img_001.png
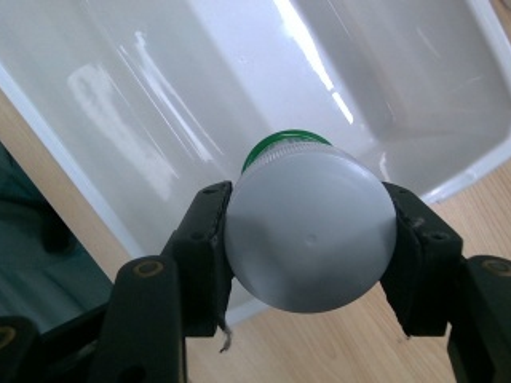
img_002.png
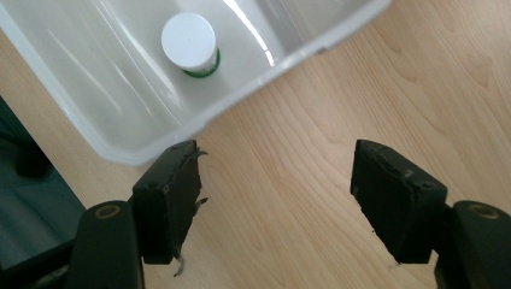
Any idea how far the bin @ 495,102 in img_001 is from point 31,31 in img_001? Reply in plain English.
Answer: About 33.4 cm apart.
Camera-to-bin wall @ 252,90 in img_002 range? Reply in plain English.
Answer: I'd say 25.0 cm.
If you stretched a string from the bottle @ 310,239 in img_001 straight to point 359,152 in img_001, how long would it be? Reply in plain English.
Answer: Straight line: 19.9 cm.
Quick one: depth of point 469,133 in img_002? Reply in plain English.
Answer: Estimated at 26.7 cm.
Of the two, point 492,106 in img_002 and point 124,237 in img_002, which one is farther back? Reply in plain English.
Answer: Point 492,106 in img_002 is further.
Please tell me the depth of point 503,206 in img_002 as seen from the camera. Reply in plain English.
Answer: I'd estimate 27.8 cm.
